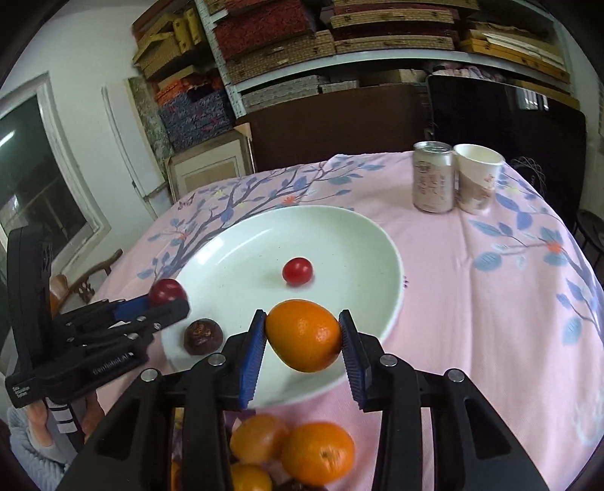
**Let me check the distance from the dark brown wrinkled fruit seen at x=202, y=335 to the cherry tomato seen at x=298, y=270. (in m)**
0.11

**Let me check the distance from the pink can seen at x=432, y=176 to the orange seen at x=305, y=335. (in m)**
0.26

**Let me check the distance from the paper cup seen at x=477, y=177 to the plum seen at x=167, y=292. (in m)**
0.36

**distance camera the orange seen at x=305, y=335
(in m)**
0.10

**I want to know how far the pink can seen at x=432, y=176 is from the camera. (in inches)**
10

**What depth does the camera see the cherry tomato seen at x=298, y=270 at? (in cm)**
23

